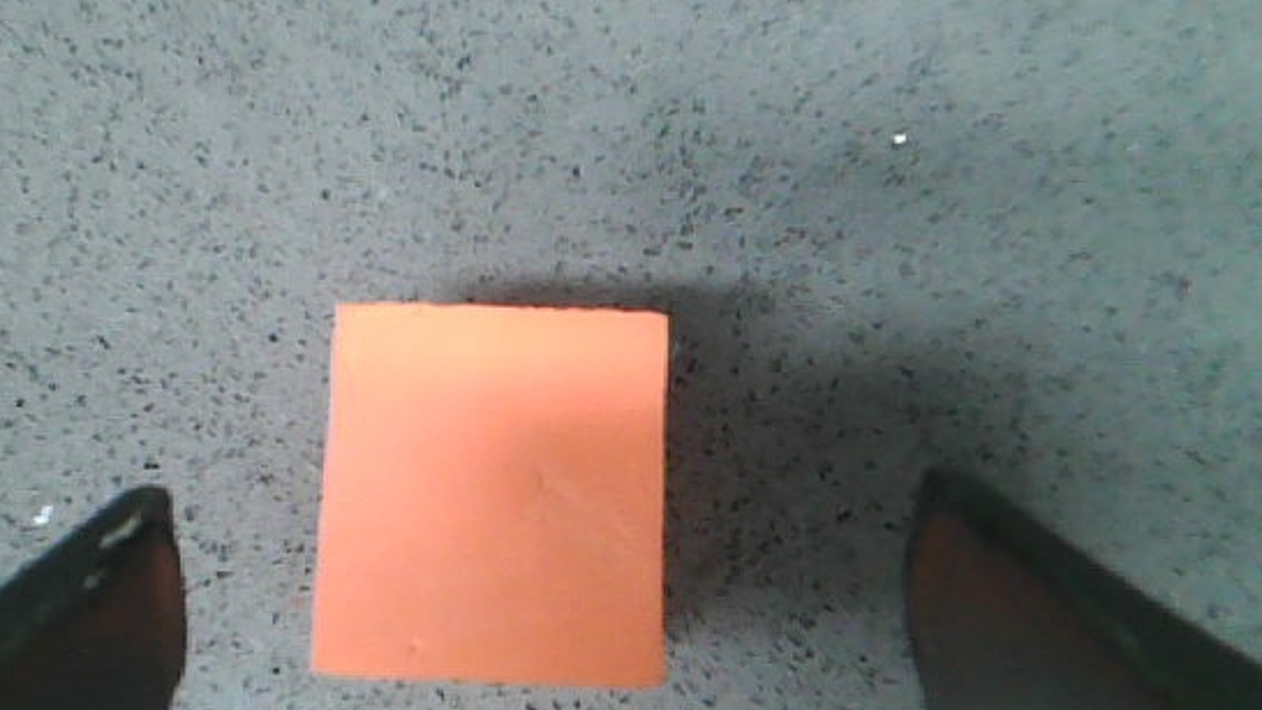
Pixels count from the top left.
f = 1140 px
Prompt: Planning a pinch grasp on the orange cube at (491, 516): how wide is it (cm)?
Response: 5.7

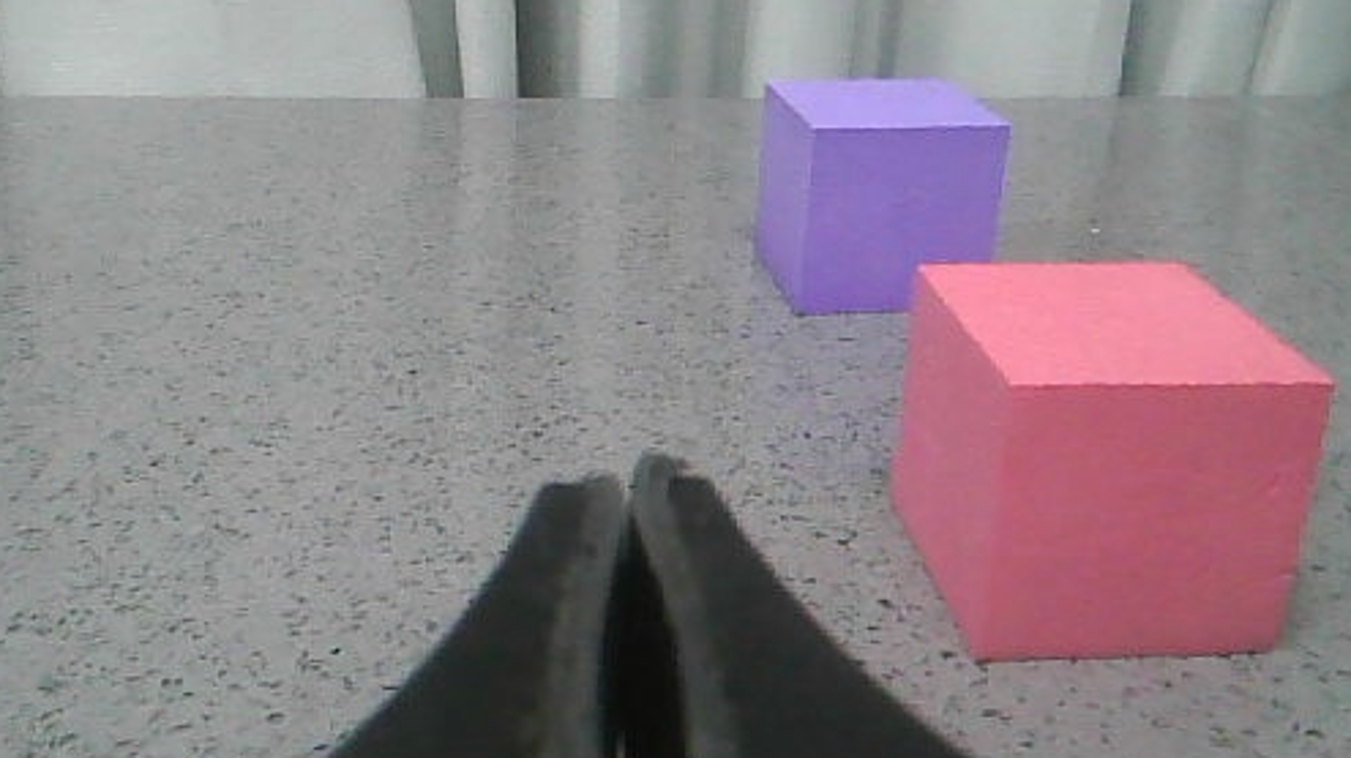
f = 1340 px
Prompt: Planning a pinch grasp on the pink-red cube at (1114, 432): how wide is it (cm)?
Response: 8.6

